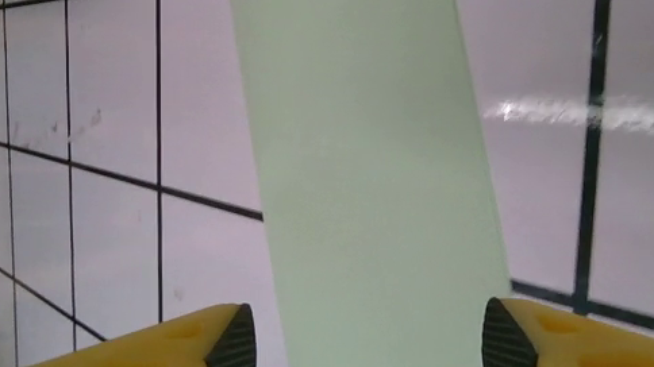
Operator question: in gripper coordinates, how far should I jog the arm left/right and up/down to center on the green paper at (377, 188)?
right by 0.4 cm and down by 2.4 cm
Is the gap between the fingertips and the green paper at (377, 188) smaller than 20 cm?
yes
